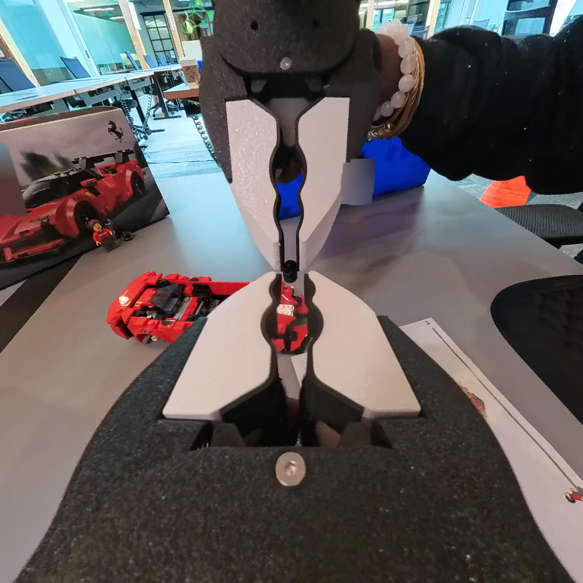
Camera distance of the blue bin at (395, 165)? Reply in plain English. 0.37 metres or so.
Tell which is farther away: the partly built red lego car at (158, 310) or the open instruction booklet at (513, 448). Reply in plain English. The partly built red lego car sits farther back.
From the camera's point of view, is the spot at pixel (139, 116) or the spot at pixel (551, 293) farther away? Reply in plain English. That would be the spot at pixel (139, 116).
